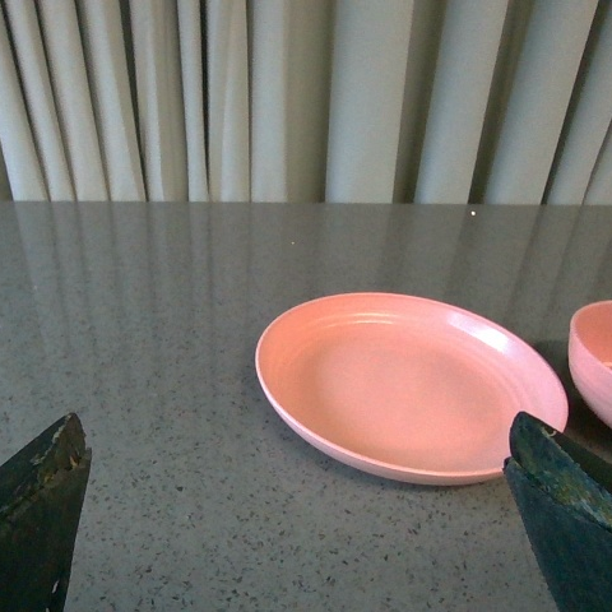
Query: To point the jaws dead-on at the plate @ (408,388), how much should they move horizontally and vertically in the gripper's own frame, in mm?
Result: 107 to the right, 151 down
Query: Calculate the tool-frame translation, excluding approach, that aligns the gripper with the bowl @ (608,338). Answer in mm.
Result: 251 to the right, 124 down
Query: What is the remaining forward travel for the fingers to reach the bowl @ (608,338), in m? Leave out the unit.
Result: 0.222
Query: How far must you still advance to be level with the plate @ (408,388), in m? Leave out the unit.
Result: 0.201
